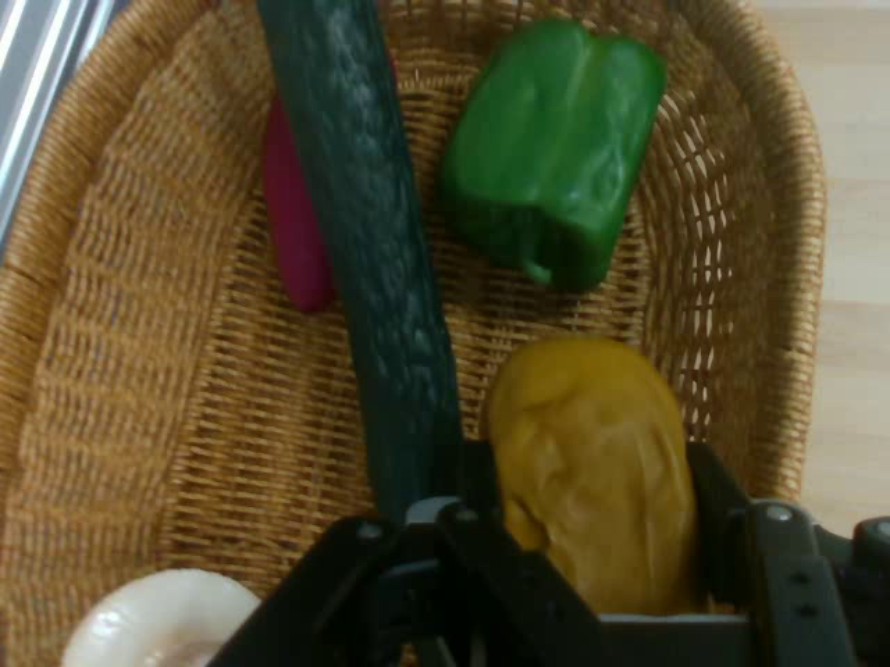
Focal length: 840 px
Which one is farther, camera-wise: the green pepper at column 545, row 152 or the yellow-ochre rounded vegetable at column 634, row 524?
green pepper
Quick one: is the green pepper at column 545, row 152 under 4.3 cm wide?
no
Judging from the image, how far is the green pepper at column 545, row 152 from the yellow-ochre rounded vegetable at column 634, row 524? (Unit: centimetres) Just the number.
15.0
